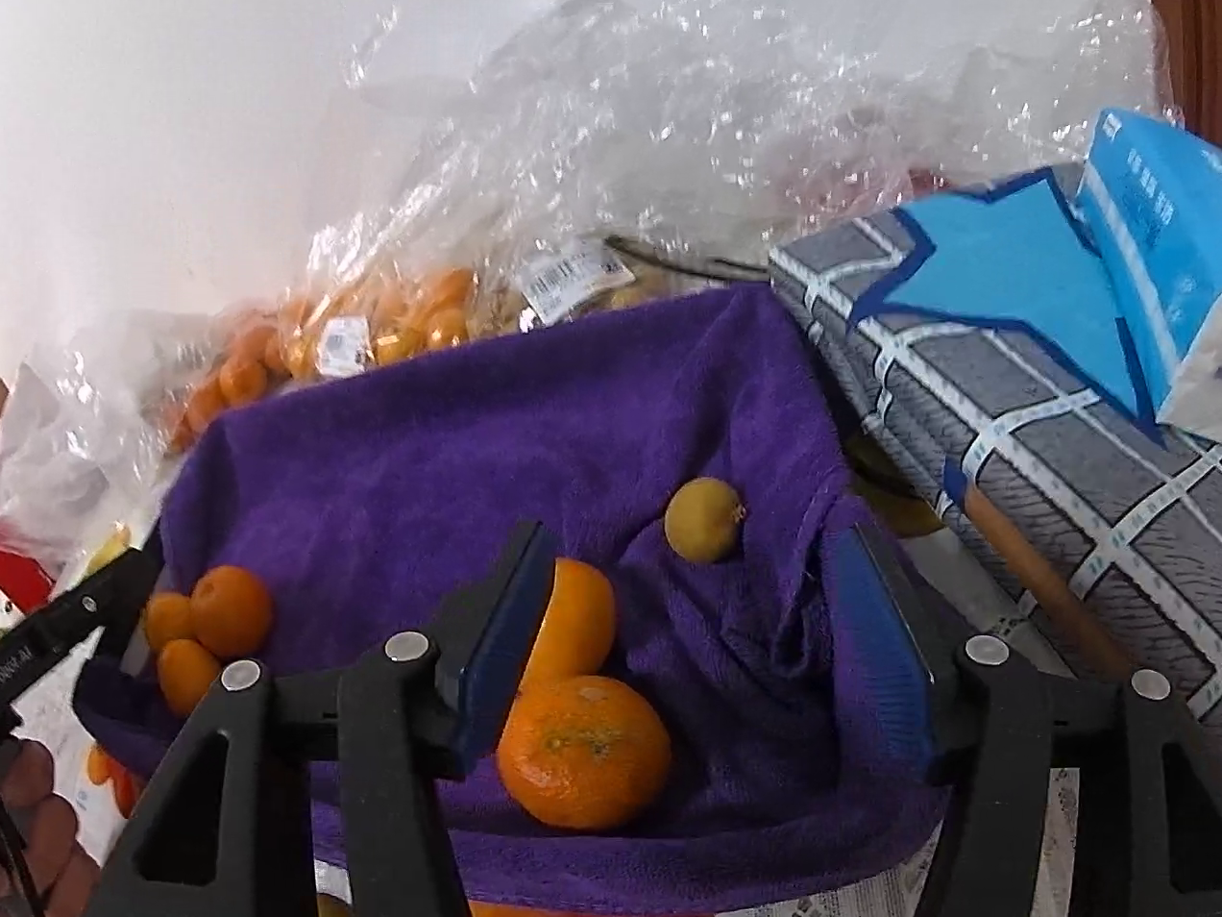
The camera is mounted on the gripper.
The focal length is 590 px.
Prompt: Looking at the gripper camera image, is the small brownish-green fruit @ (702,518) narrower than 0.06 metres? (Y/N)
Response: Y

Prompt: If the robot picked up the towel @ (372,492), would it need to carry it left or right to reach the small brownish-green fruit @ (702,518)?
Response: right

Prompt: Which way, left or right, should the grey checked cloth @ (1188,523) be dragged across the image to reach the towel @ (372,492)?
Response: left

Prompt: Is the towel @ (372,492) farther from or closer to the camera than the grey checked cloth @ (1188,523)? State which.
Response: farther

Prompt: To reach where the small brownish-green fruit @ (702,518) sits, must the grey checked cloth @ (1188,523) move closer to the camera or farther from the camera?
Response: farther

